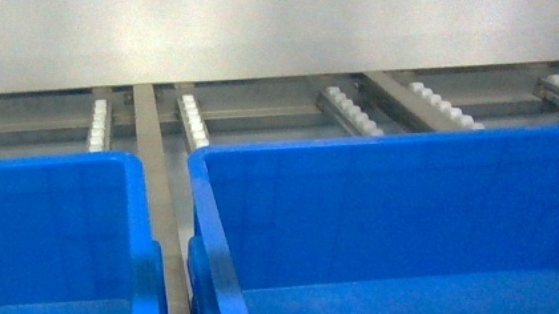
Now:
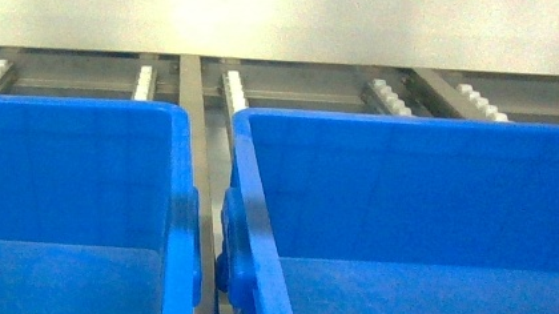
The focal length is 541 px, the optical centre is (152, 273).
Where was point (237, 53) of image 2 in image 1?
[190, 76]
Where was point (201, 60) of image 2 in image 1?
[154, 88]
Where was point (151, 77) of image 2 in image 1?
[106, 111]
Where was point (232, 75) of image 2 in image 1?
[187, 99]
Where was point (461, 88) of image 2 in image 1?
[413, 87]
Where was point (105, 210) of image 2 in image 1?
[70, 265]
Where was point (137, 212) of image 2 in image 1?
[103, 263]
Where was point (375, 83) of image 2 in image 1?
[329, 91]
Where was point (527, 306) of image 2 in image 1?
[510, 309]
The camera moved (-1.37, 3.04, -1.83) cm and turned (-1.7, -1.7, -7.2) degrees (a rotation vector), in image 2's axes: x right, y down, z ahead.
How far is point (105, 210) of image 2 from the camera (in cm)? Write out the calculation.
In image 1: (70, 265)
Lens distortion: small
Without the rotation = (70, 265) rotated by (1.7, 1.7, 7.2) degrees = (89, 240)
Shift in y = 240 - 210 = 30 px
Pixels from centre = 240 - 273 = -33 px
Depth = (focal length * move down - pixels from centre * move ahead) / shift = (541 * 3.04 - (-33) * (-1.83)) / 30 = (1644.64 - 60.39) / 30 = 1584.25 / 30 = 52.8 cm
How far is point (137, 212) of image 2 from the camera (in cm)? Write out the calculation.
In image 1: (103, 263)
Lens distortion: small
Without the rotation = (103, 263) rotated by (1.7, 1.7, 7.2) degrees = (122, 242)
Shift in y = 242 - 212 = 30 px
Pixels from centre = 242 - 273 = -31 px
Depth = (focal length * move down - pixels from centre * move ahead) / shift = (541 * 3.04 - (-31) * (-1.83)) / 30 = (1644.64 - 56.73) / 30 = 1587.91 / 30 = 52.9 cm
